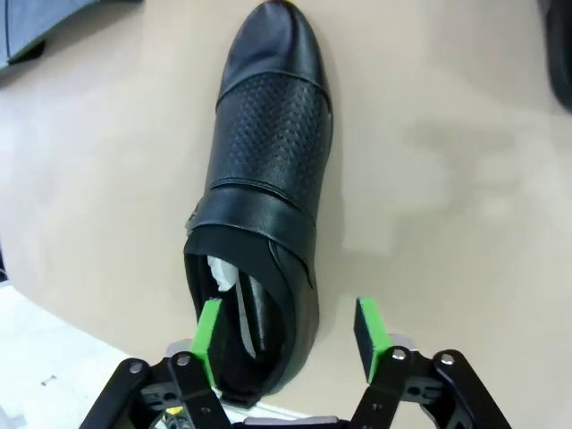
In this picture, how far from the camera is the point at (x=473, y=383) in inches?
The distance from the camera to the point at (x=473, y=383) is 3.1 inches.
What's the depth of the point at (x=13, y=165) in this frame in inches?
The point at (x=13, y=165) is at a depth of 16.0 inches.
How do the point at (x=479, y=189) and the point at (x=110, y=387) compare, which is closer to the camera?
The point at (x=479, y=189) and the point at (x=110, y=387) differ in depth, and the closer of them is the point at (x=110, y=387).
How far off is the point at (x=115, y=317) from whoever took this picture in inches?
The distance from the camera to the point at (x=115, y=317) is 14.0 inches.
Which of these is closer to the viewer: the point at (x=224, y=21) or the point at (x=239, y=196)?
Between the point at (x=224, y=21) and the point at (x=239, y=196), the lens is nearest to the point at (x=239, y=196).
